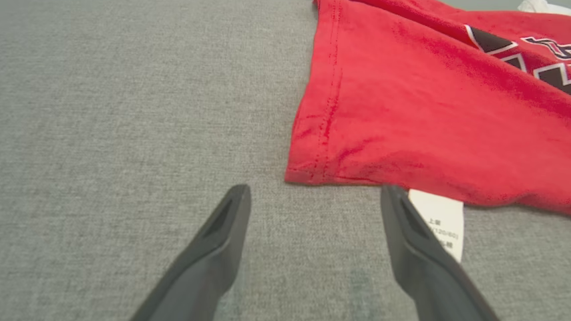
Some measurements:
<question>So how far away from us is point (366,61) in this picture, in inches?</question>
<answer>The depth is 8.7 in.</answer>
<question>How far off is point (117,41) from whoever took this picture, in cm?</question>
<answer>23.5 cm, roughly.</answer>
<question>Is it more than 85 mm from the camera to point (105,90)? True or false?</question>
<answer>True.</answer>
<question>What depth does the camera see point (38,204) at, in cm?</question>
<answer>It's about 14.1 cm away.</answer>
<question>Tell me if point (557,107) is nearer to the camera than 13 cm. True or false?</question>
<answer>False.</answer>
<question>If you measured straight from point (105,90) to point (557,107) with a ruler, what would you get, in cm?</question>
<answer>The distance is about 28.5 cm.</answer>
